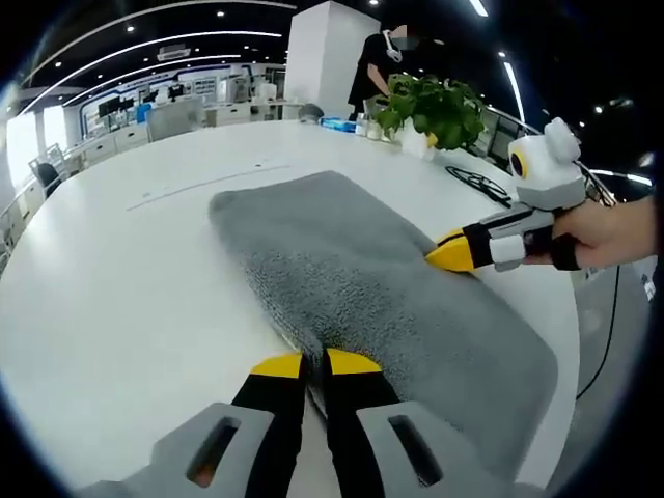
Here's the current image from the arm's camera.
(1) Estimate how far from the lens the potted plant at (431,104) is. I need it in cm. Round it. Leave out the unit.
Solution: 46
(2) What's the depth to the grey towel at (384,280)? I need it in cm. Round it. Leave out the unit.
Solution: 14
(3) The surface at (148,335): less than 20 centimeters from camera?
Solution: Yes
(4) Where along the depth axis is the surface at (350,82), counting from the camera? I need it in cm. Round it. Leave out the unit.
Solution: 254
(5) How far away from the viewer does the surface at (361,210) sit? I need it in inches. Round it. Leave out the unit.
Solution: 8
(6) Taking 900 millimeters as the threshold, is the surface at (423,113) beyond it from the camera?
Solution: No
